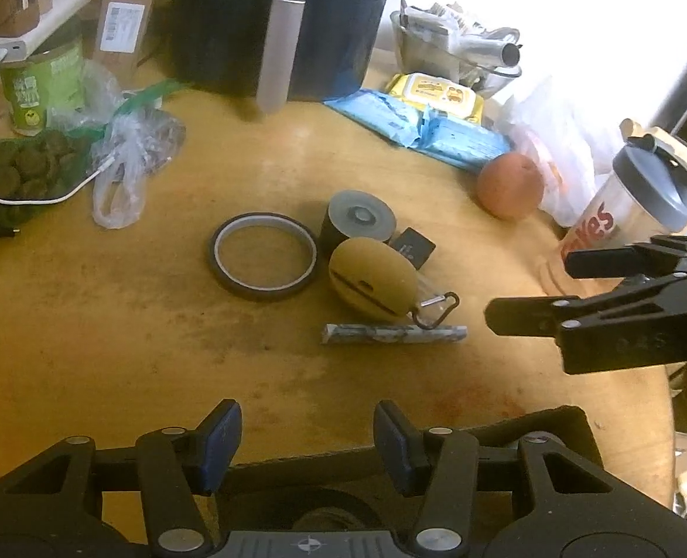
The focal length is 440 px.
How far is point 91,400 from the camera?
0.787 ft

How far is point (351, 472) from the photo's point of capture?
22.9cm

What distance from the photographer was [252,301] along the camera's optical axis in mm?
322

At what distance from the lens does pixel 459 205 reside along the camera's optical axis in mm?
473

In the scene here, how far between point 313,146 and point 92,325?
11.89 inches

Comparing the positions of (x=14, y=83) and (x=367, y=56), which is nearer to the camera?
(x=14, y=83)

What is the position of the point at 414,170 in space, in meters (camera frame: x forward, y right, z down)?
(0.492, 0.084, -0.127)

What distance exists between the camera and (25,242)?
29.2cm

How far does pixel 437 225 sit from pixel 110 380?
335mm

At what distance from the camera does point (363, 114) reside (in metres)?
0.514

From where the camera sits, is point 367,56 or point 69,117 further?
point 367,56

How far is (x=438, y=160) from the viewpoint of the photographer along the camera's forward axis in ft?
1.706

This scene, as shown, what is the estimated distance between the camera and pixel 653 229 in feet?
1.015

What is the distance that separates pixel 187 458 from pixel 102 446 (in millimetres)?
180

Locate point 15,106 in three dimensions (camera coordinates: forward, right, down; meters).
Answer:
(0.338, -0.340, -0.193)

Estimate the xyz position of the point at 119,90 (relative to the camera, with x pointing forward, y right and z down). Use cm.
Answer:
(38.2, -22.9, -20.3)

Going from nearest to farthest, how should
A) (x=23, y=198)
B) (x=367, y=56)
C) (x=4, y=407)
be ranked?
(x=4, y=407)
(x=23, y=198)
(x=367, y=56)

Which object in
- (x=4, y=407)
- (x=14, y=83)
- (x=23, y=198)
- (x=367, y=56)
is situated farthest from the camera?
(x=367, y=56)

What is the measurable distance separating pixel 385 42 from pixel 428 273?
529mm

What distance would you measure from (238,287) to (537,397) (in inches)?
10.47

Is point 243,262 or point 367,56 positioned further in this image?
point 367,56

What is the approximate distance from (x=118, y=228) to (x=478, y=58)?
480 mm

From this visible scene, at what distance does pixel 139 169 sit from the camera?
1.184 feet
